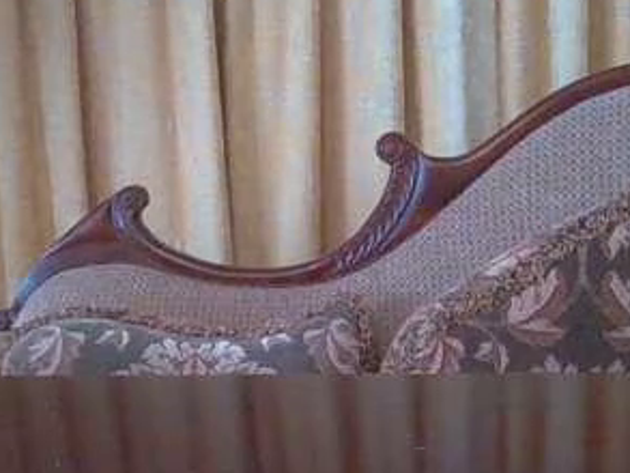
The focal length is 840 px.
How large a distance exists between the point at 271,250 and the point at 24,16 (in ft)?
3.055

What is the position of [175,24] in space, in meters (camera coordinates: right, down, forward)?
(-0.370, -0.556, 2.279)

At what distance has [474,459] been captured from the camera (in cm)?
38.5

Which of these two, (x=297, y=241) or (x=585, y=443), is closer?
(x=585, y=443)

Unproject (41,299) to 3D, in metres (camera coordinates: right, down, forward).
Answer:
(-0.581, 0.136, 1.774)

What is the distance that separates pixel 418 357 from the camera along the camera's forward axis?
1425 millimetres

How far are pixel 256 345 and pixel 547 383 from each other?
1.090 meters

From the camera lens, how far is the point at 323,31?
2.234 m

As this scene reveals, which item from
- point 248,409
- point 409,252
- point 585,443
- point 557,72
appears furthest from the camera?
point 557,72

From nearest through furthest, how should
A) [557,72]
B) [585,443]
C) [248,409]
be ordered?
[585,443] → [248,409] → [557,72]

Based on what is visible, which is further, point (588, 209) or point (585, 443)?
point (588, 209)

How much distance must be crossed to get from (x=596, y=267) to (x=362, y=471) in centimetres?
111.2

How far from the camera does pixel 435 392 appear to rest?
1.603 feet

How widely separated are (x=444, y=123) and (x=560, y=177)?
605 mm

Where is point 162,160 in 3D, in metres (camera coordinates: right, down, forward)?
(-0.420, -0.206, 2.337)

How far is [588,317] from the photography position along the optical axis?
138.4cm

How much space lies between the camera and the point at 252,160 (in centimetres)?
231.1

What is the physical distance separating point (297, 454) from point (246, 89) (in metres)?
1.965

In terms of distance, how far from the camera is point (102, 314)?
160.5 centimetres

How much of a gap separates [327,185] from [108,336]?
897 millimetres

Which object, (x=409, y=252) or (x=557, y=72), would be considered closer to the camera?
(x=409, y=252)

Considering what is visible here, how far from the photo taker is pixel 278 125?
2275 mm

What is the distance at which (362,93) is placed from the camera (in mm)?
2226
